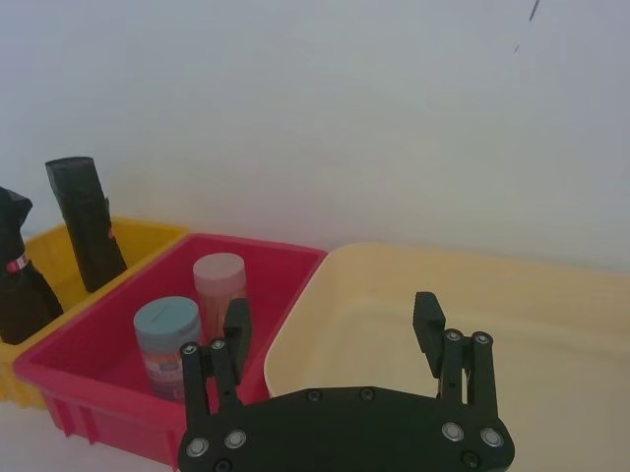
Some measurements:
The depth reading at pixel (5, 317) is 33 cm.
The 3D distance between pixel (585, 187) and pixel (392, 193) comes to 19 cm.
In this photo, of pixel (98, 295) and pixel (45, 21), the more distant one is pixel (45, 21).
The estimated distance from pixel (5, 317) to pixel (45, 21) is 36 cm.
